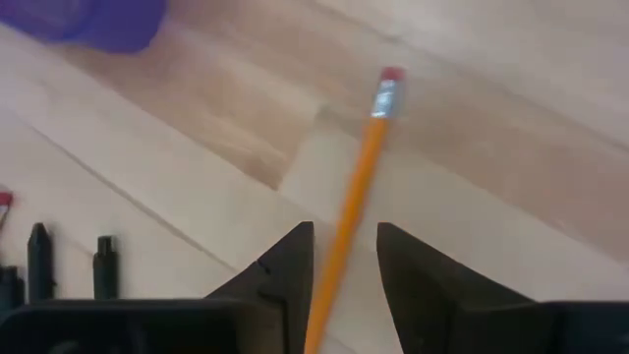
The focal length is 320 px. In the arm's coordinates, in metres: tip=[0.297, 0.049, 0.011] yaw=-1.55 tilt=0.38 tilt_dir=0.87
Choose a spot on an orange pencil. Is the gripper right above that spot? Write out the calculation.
Orange pencil: at (383, 109)
Going straight down, the gripper lands at: (359, 215)
Error right in the image ≈ 0.009 m
Error up in the image ≈ 0.044 m
Image right, in the arm's axes = (cos(yaw), sin(yaw)) = (cos(-1.55), sin(-1.55)) = (0.021, -1.000)
Image up, in the arm's axes = (-sin(yaw), cos(yaw)) = (1.000, 0.021)
Move = error right · image right + error up · image up = 0.009 · (0.021, -1.000) + 0.044 · (1.000, 0.021) = (0.044, -0.008) m
New position = tip + move = (0.297, 0.049) + (0.044, -0.008) = (0.341, 0.041) m
Length of the move = √(0.044² + (-0.008)²) = 0.045 m
Lined up (within 0.02 m)? 0.045 ≥ 0.02, so no
